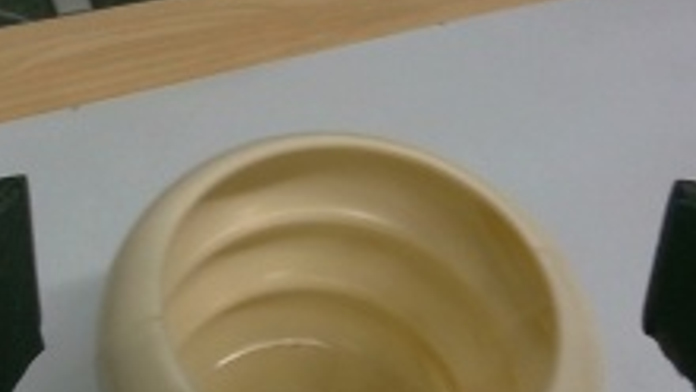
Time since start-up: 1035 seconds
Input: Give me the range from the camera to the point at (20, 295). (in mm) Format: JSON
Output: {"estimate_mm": 83}
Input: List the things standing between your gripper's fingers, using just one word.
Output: Container
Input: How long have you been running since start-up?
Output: 1035 seconds
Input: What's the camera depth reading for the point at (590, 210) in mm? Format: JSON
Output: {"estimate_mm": 303}
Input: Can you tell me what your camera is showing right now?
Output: A round, cream-coloured open container with ridged inner walls sits on a pale grey surface between two dark gripper fingers.
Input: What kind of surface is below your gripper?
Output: It is a smooth, pale grey surface with a light wood-coloured strip along its far side.
